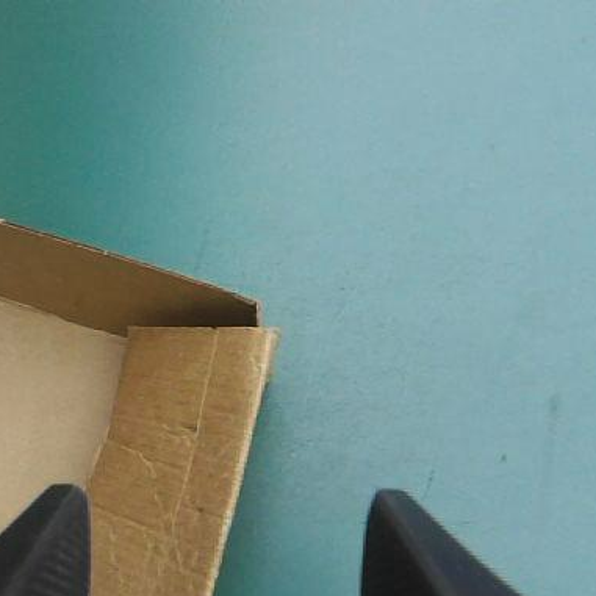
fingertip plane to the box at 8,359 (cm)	27
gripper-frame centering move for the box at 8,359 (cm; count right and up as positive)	[-11, -8]
